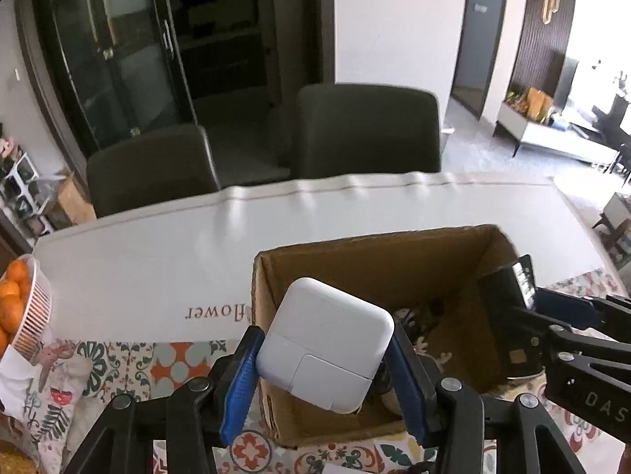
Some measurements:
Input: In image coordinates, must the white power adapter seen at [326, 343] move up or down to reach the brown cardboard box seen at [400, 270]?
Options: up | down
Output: up
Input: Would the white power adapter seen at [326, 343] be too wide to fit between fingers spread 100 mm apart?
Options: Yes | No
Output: No
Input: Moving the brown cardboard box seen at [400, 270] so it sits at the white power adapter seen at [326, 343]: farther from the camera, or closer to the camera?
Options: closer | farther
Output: closer
